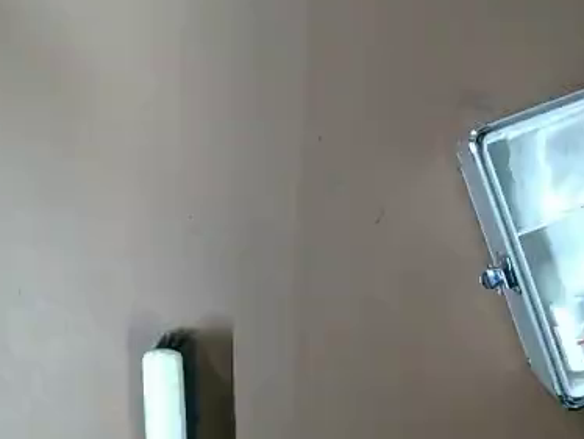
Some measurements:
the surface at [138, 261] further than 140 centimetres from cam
No
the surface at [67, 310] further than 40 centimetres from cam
Yes
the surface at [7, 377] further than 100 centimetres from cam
No
